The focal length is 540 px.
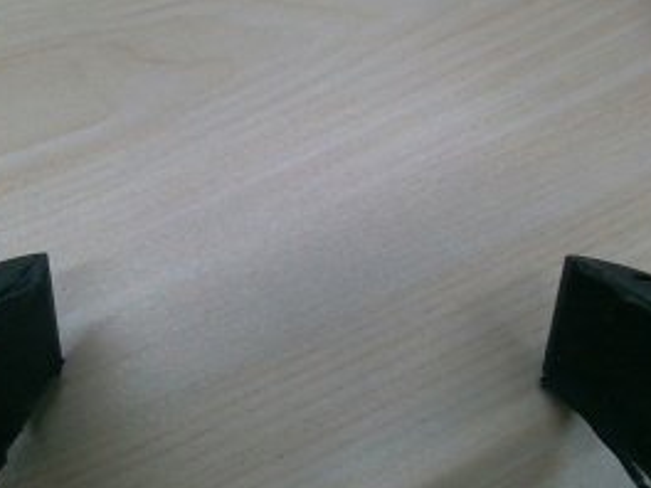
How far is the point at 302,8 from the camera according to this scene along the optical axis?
14.3cm

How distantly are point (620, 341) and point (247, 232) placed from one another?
67 millimetres

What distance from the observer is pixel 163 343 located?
0.098 meters

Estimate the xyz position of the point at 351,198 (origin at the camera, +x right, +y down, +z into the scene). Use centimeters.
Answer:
(0.5, -1.0, 11.7)

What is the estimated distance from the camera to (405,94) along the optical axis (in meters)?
0.132

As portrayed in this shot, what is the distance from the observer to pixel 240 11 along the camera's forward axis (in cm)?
14.0

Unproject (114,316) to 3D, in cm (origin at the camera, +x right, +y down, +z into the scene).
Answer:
(-4.1, 1.4, 10.0)

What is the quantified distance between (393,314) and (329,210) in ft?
0.084

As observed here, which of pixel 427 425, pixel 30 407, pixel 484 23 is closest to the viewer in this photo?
pixel 30 407

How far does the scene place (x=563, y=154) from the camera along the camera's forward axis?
0.128 meters

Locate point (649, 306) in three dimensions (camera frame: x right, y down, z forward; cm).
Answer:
(3.9, 0.8, 7.0)

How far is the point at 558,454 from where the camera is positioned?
9.8cm

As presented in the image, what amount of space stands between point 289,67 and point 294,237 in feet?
0.156

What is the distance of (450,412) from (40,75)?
0.393ft

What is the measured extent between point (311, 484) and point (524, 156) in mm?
84

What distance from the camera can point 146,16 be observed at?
13.7 cm

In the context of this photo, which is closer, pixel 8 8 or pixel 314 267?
pixel 314 267

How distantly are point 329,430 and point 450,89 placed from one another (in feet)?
0.280

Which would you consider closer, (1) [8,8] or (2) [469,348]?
(2) [469,348]

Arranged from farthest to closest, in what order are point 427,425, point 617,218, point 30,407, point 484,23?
point 484,23, point 617,218, point 427,425, point 30,407

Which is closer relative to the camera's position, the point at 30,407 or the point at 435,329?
the point at 30,407

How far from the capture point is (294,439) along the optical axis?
0.307 feet

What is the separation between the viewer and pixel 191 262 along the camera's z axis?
0.349ft
